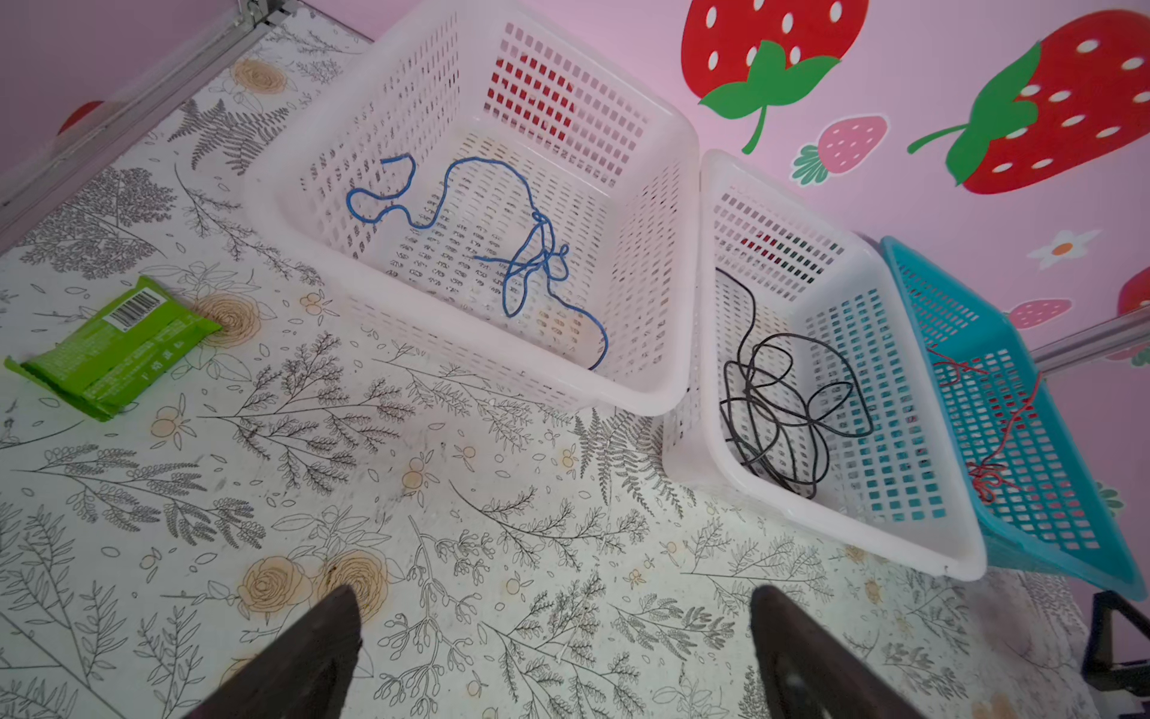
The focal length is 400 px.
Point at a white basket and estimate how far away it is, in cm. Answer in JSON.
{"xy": [473, 81], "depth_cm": 41.2}
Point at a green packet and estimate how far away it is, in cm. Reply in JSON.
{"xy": [109, 360], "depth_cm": 22.0}
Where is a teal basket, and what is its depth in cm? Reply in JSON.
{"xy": [1032, 545], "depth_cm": 34.0}
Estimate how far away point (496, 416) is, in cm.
31.2
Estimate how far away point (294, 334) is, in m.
0.278
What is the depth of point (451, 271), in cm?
34.3
